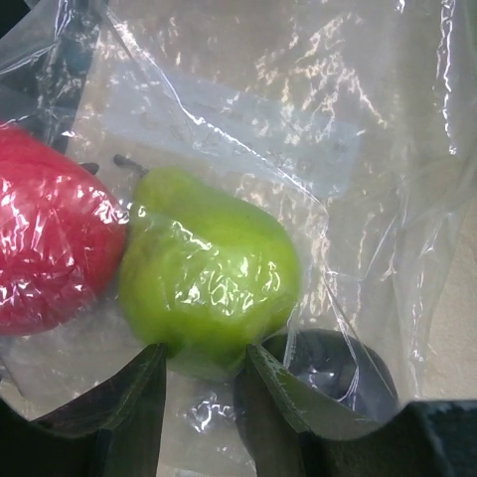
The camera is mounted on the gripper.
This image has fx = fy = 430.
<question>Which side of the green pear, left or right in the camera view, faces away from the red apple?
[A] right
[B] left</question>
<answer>[A] right</answer>
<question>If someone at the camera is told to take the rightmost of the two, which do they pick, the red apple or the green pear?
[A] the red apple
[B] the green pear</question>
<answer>[B] the green pear</answer>
